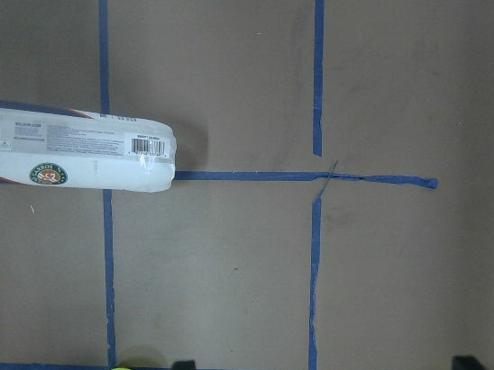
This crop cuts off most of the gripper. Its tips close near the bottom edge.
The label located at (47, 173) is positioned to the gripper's left.
